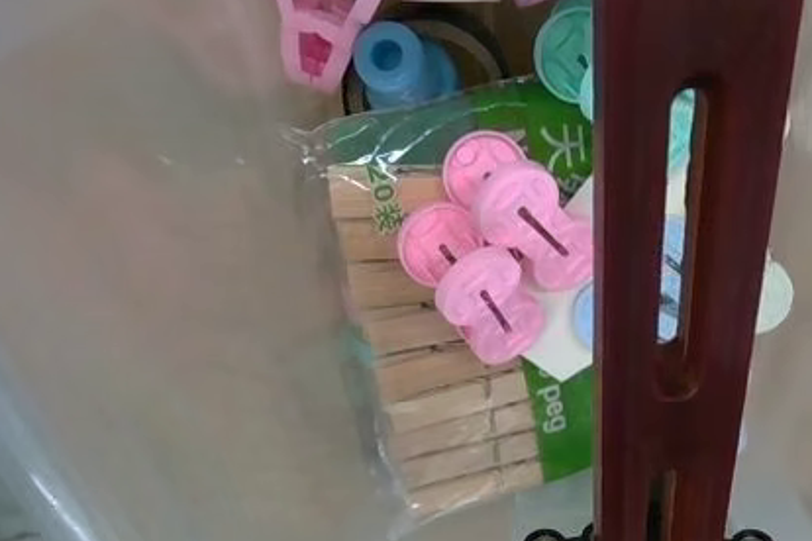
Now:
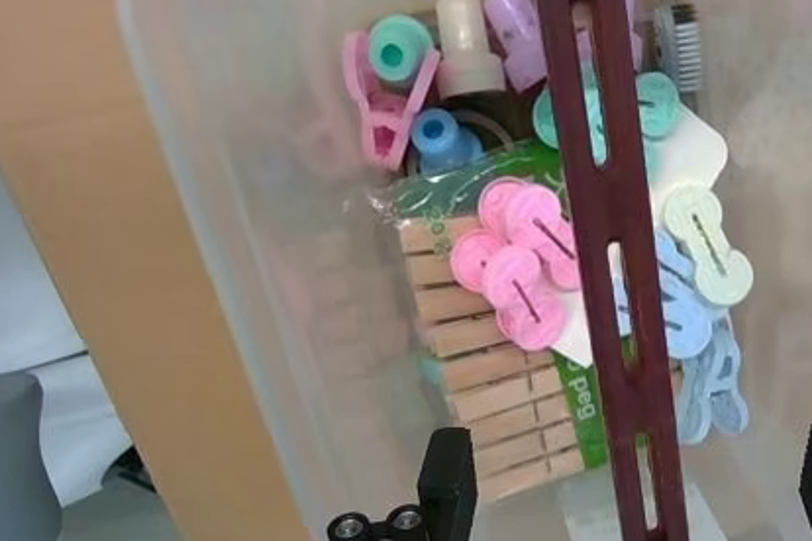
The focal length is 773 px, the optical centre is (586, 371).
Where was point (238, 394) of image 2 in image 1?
[109, 355]
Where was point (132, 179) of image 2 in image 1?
out of view
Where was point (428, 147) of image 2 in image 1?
[379, 83]
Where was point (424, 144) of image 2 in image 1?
[374, 76]
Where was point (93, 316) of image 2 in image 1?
out of view
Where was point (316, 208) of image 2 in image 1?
[215, 137]
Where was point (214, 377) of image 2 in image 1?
[76, 332]
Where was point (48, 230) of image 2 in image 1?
out of view
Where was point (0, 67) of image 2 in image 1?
out of view
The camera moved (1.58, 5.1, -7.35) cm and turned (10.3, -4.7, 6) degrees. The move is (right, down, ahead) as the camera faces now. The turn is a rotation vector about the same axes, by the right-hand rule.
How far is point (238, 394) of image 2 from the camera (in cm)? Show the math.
In image 1: (109, 355)
Lens distortion: small
Without the rotation = (109, 355) rotated by (-10.3, 4.7, -6) degrees = (193, 538)
Shift in y = 538 - 394 = 144 px
Pixels from centre = 538 - 371 = 167 px
Depth = (focal length * move down - pixels from centre * move ahead) / shift = (773 * 5.1 - 167 * (-7.35)) / 144 = (3942.3 - (-1227.45)) / 144 = 5169.75 / 144 = 35.9 cm
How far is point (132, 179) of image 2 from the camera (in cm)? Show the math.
In image 1: out of view, so can't triangulate
Depth by eye ≈ 31.9 cm
